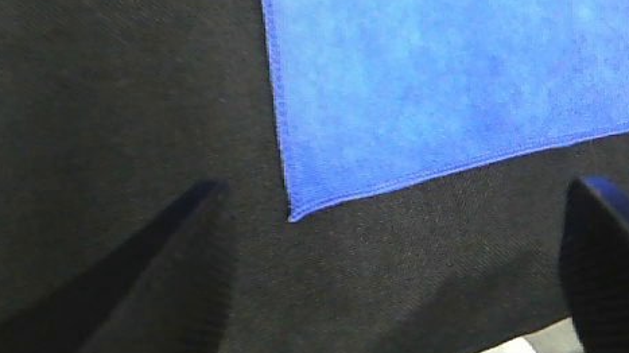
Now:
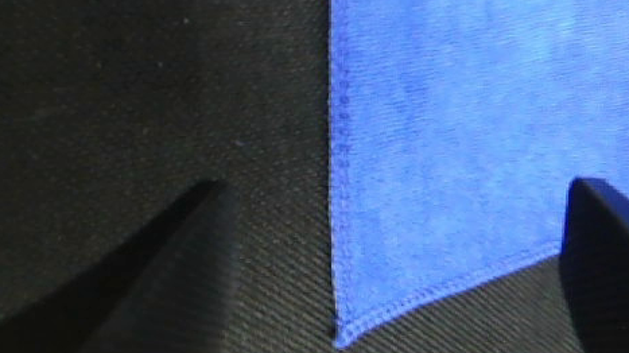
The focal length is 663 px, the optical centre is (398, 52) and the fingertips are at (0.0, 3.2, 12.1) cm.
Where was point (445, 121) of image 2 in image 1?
[344, 91]
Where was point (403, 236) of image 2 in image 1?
[327, 158]
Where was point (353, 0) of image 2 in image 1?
[278, 25]
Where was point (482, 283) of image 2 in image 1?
[384, 192]
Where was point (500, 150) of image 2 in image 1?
[384, 110]
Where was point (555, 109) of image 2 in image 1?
[418, 86]
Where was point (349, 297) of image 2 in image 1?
[296, 192]
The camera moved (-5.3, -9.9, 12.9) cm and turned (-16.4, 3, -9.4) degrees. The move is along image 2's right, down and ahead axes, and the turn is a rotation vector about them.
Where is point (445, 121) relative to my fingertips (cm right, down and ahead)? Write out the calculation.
Match in image 1: (344, 91)
Lens distortion: small
Corrected for the turn = (344, 91) rotated by (16.4, -3, 9.4) degrees = (317, -114)
Disparity in y = -114 - 121 = -235 px
Pixels from centre = -114 - 52 = -166 px
Depth = (focal length * move down - pixels from centre * move ahead) / disparity = (663 * (-9.9) - (-166) * 12.9) / (-235) = (-6563.7 - (-2141.4)) / (-235) = -4422.3 / (-235) = 18.8 cm
Right of the camera = (x - centre x) * depth / focal length = (445 - 398) * 18.8 / 663 = 1.3 cm
Down from the camera = (y - centre y) * depth / focal length = (121 - 52) * 18.8 / 663 = 2.0 cm
From the fingertips = (right, down, depth) - fingertips = (1.3, 2.0, 18.8) - (0.0, 3.2, 12.1) = (1.3, -1.2, 6.7) cm
Between the fingers? no
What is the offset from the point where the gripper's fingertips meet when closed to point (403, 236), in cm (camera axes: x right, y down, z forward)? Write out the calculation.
Match in image 1: (327, 158)
Lens distortion: small
Corrected for the turn = (327, 158) rotated by (16.4, -3, 9.4) degrees = (291, -48)
Disparity in y = -48 - 236 = -284 px
Pixels from centre = -48 - 52 = -100 px
Depth = (focal length * move down - pixels from centre * move ahead) / disparity = (663 * (-9.9) - (-100) * 12.9) / (-284) = (-6563.7 - (-1290)) / (-284) = -5273.7 / (-284) = 18.6 cm
Right of the camera = (x - centre x) * depth / focal length = (403 - 398) * 18.6 / 663 = 0.1 cm
Down from the camera = (y - centre y) * depth / focal length = (236 - 52) * 18.6 / 663 = 5.2 cm
From the fingertips = (right, down, depth) - fingertips = (0.1, 5.2, 18.6) - (0.0, 3.2, 12.1) = (0.1, 2.0, 6.5) cm
Between the fingers? no
